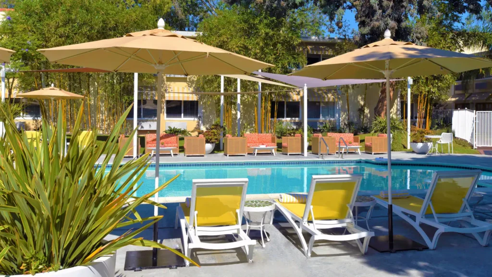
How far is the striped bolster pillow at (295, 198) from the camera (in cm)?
544.9
